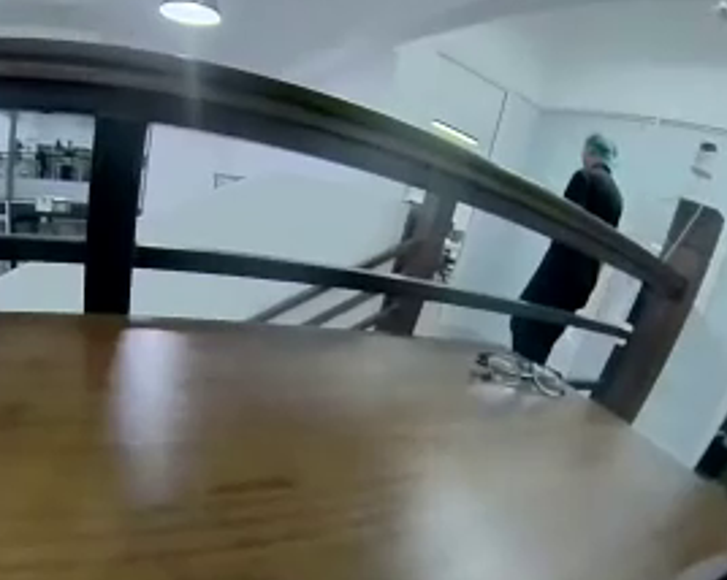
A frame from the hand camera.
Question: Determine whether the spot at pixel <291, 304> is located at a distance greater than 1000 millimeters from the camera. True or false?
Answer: true

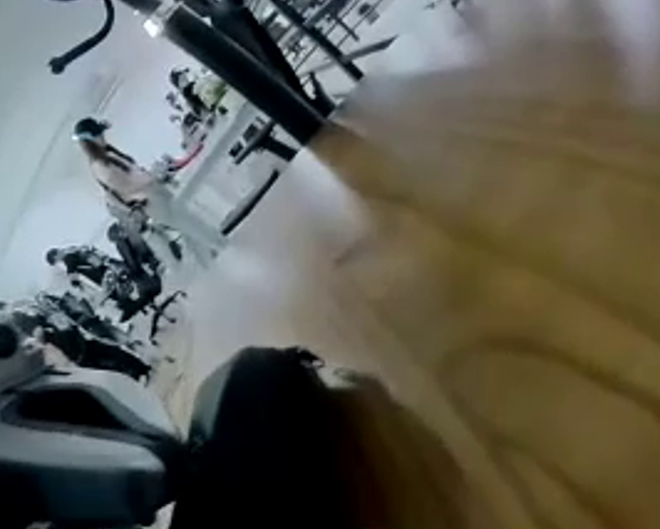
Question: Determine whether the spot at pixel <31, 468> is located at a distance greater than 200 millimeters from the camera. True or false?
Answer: false

